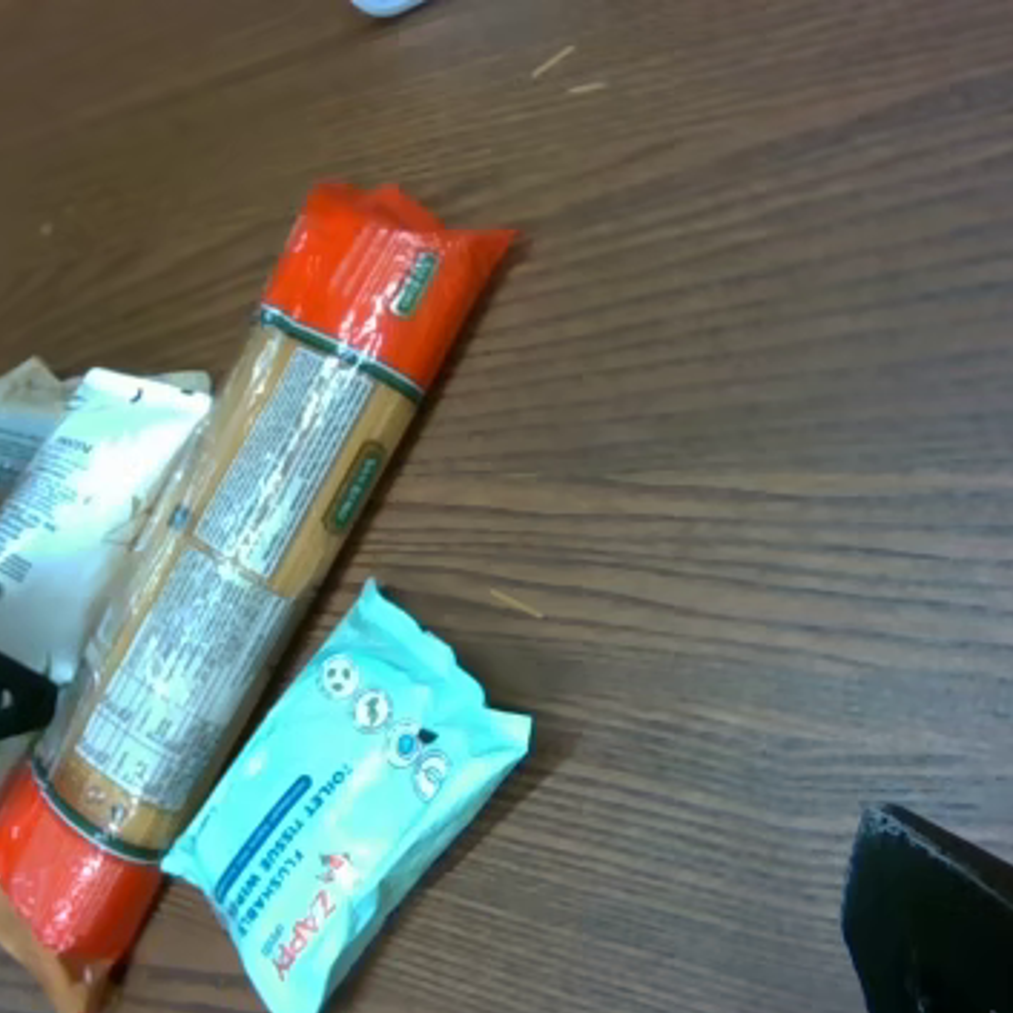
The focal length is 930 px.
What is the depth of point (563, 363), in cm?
31.2
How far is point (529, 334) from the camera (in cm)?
32.3
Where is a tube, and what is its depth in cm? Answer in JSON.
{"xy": [96, 431], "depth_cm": 38.0}
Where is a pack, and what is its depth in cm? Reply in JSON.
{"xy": [245, 621], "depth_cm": 31.4}
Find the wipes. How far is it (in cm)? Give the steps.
Position in the image: (340, 804)
Edge pixels: (233, 946), (455, 657)
Apparent size = sqrt((455 - 233)**2 + (946 - 657)**2) = 364 px
Actual size ~ 11.0 cm
Depth = focal length * actual size / apparent size = 930 * 11.0 / 364 = 28.1 cm
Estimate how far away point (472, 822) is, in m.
0.28
